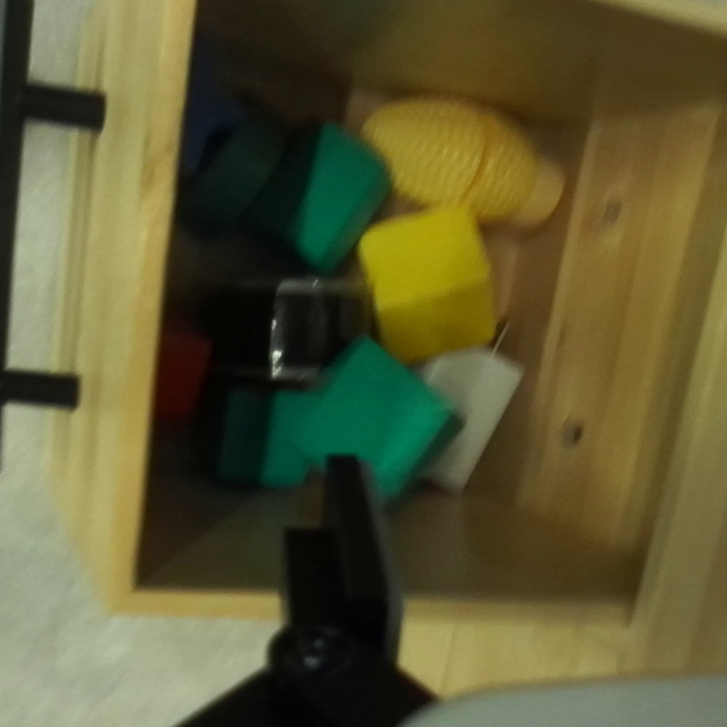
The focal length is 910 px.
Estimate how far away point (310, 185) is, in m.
0.303
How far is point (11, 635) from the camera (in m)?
0.353
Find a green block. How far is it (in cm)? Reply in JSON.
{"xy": [381, 418], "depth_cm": 30.9}
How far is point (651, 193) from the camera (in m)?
0.291
